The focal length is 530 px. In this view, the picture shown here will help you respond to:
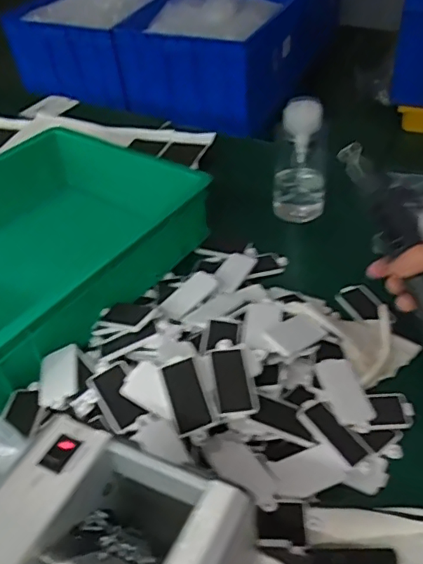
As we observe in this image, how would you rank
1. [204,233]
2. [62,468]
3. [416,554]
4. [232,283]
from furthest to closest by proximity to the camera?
1. [204,233]
2. [232,283]
3. [416,554]
4. [62,468]

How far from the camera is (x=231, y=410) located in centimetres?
40.3

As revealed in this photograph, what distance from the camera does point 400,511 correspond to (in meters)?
0.378

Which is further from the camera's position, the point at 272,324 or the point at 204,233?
the point at 204,233

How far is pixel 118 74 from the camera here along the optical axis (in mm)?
1943

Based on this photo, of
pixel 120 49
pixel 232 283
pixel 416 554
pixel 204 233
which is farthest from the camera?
pixel 120 49

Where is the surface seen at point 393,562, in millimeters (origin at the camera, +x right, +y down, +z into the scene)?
(126, 193, 357)

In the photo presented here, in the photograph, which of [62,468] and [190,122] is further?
[190,122]

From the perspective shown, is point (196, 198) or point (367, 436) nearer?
point (367, 436)

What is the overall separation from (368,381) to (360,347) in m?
0.032

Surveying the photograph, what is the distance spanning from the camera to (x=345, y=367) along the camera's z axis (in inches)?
18.25

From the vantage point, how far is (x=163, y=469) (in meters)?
0.281

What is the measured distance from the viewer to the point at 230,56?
1.647 m

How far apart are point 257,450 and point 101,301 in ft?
0.732

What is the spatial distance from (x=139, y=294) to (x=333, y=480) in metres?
0.277

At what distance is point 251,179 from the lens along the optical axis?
73.0 cm

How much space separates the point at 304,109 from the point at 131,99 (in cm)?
153.9

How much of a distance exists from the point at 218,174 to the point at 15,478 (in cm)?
52.5

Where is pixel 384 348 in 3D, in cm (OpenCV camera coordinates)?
(15.8, 6.1, 47.8)

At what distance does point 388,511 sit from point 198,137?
0.557 metres

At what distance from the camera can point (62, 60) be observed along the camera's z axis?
196.6 cm

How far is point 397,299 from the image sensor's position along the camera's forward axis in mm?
511

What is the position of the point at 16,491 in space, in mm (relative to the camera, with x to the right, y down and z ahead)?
(-97, 105, 270)
